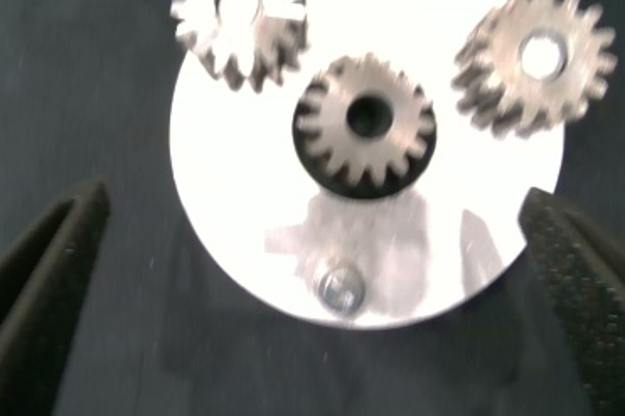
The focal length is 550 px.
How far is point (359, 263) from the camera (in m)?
0.192
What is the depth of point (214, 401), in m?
0.202
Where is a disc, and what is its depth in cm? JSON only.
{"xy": [422, 245], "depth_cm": 19.1}
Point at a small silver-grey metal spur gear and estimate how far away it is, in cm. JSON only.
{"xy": [533, 59], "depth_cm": 16.6}
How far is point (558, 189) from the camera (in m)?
0.197
